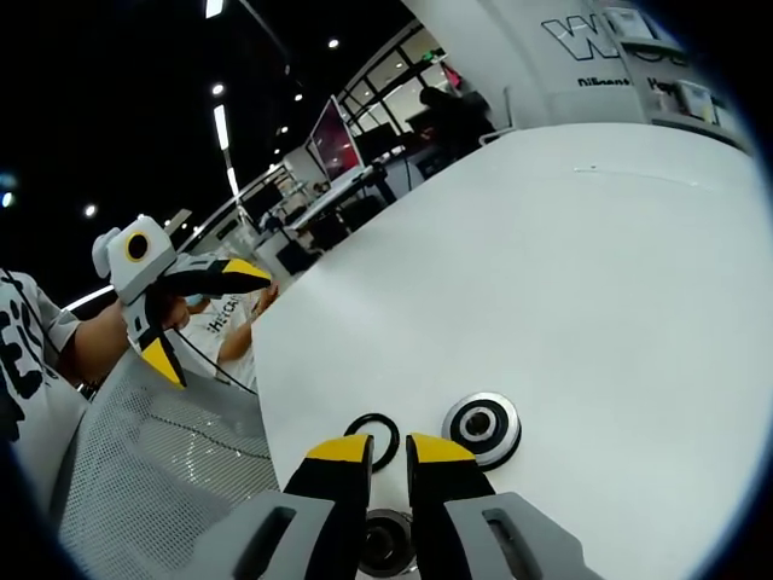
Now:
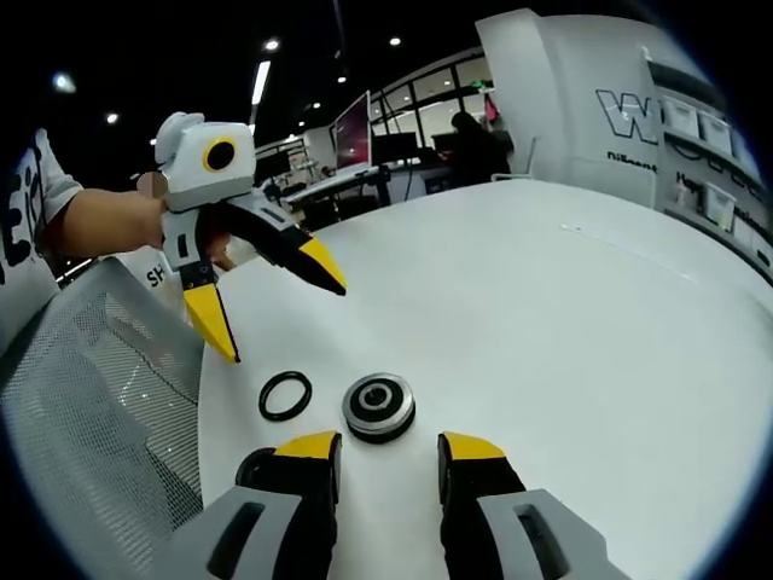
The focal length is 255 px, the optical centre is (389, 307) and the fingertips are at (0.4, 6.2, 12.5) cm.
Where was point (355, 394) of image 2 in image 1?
[454, 425]
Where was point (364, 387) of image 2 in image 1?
[462, 414]
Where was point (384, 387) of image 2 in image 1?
[485, 410]
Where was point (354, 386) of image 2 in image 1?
[450, 415]
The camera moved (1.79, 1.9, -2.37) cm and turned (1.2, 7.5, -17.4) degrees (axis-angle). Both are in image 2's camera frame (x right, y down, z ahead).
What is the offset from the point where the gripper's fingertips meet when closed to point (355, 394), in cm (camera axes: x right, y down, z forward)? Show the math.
Match in image 1: (454, 425)
Lens distortion: too large to triangulate
Depth by eye: about 14.6 cm
Right of the camera: about -2.0 cm
Down from the camera: about 5.2 cm
Offset = (right, down, depth) - fingertips = (-2.0, 5.2, 14.6) - (0.4, 6.2, 12.5) = (-2.4, -1.0, 2.1) cm
Between the fingers? no
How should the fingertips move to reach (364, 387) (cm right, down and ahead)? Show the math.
Match in image 1: (462, 414)
Lens distortion: too large to triangulate
Depth by eye: about 15.0 cm
Right of the camera: about -1.5 cm
Down from the camera: about 4.9 cm
Offset = (right, down, depth) - fingertips = (-1.5, 4.9, 15.0) - (0.4, 6.2, 12.5) = (-1.9, -1.3, 2.5) cm
Between the fingers? no
